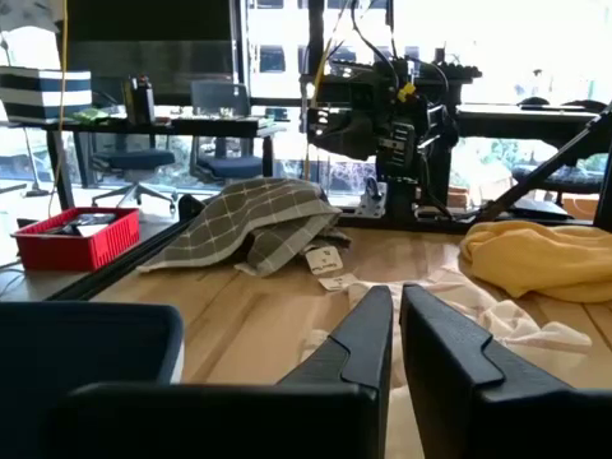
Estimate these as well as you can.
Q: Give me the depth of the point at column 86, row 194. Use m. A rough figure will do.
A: About 3.5m from the camera.
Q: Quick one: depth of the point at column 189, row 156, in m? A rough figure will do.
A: 3.5m or so.
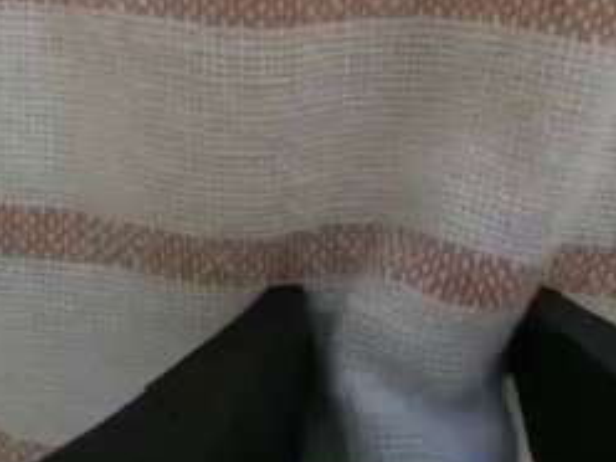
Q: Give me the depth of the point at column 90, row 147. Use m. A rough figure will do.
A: About 0.1m from the camera.
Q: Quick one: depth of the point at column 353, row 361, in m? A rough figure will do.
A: 0.1m or so.
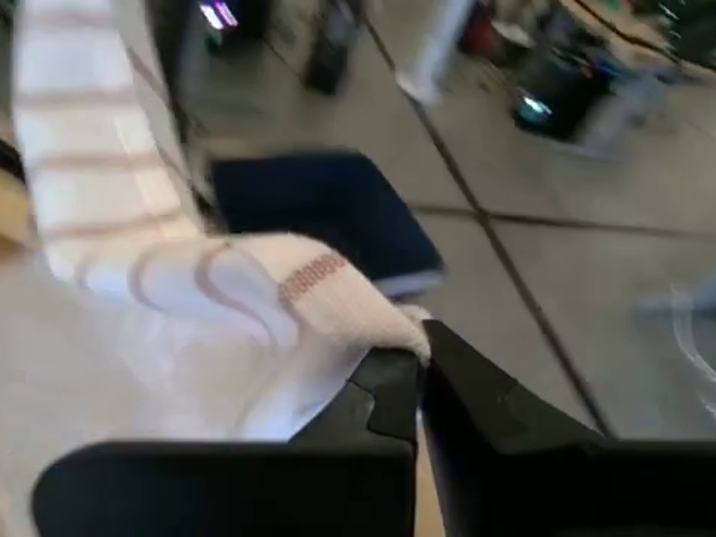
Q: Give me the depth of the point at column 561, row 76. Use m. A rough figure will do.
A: About 3.3m from the camera.
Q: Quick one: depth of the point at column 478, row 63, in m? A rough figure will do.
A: 4.2m or so.
